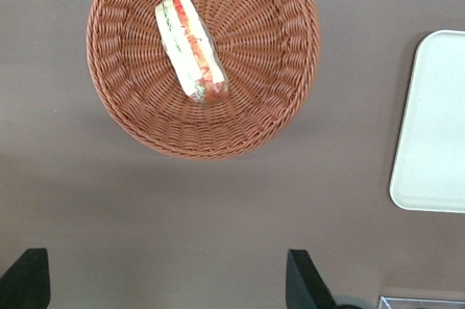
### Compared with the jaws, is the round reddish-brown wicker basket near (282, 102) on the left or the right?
right

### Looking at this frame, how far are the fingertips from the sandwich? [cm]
33.6 centimetres

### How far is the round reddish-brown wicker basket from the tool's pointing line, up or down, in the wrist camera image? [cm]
2.1 centimetres up

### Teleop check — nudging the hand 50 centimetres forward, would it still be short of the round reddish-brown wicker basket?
no

